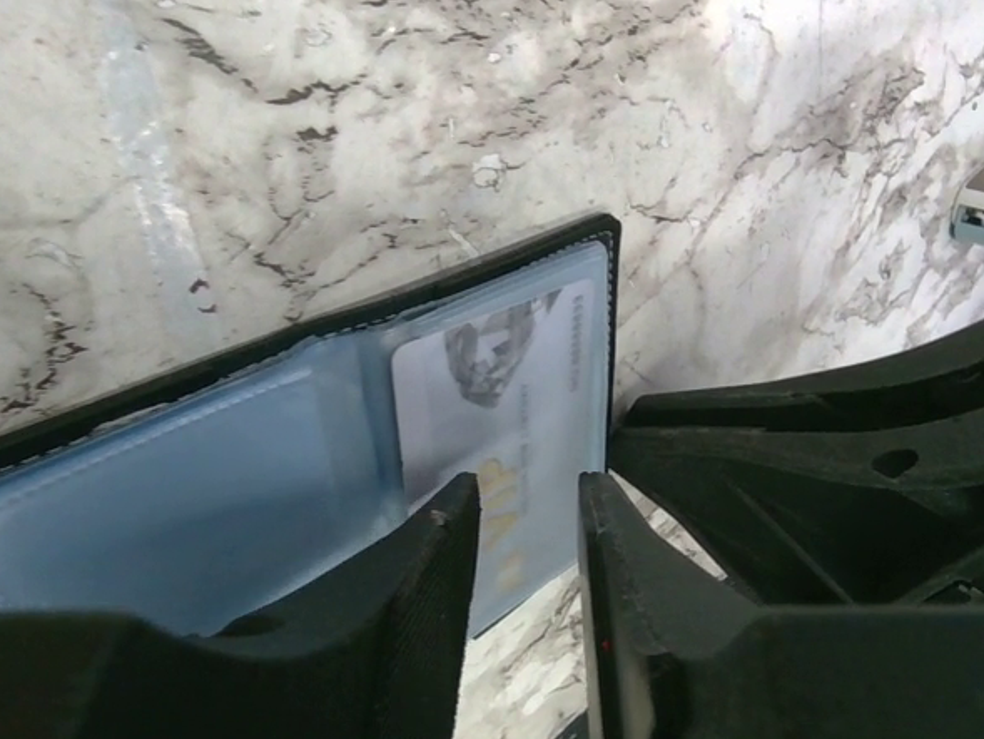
The card holder at pixel x=179, y=517 sits 64 mm from the gripper's fingertips.
